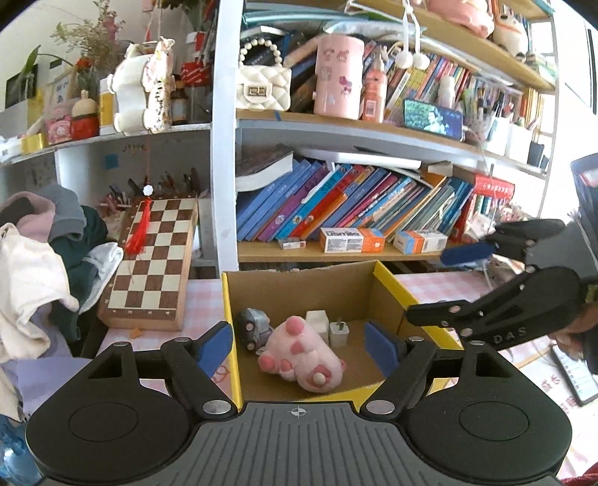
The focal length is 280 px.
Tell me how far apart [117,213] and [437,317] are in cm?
72.3

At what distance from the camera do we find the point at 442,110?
1.655 ft

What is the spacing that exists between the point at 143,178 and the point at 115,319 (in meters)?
0.49

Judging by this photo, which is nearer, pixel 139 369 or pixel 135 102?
pixel 139 369

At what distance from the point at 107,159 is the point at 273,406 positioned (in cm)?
89.1

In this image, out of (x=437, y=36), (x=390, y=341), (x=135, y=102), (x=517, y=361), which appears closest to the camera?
(x=390, y=341)

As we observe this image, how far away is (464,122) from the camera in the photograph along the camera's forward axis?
55.4cm

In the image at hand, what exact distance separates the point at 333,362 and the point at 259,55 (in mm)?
537

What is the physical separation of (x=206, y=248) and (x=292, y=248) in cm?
20.0

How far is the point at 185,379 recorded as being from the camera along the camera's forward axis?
71 mm

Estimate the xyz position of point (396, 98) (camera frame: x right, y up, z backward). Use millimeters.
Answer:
(220, 363, -533)

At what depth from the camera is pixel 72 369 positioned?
246 mm

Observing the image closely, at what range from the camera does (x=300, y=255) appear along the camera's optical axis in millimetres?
606

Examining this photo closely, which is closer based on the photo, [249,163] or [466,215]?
[249,163]

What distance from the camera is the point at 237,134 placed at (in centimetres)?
68.4

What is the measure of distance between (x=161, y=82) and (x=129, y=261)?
327mm

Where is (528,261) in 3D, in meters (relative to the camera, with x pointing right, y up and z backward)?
(0.159, -0.002, -0.147)

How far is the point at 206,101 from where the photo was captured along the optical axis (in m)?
0.50

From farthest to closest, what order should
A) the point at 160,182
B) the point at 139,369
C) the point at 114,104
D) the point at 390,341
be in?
the point at 160,182 > the point at 114,104 > the point at 390,341 > the point at 139,369

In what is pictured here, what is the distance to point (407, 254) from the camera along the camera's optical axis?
2.119 feet

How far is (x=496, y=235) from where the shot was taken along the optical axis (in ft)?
0.67

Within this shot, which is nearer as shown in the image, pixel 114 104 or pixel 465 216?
pixel 114 104

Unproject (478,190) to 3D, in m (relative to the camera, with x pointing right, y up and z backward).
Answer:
(0.543, 0.206, -0.704)
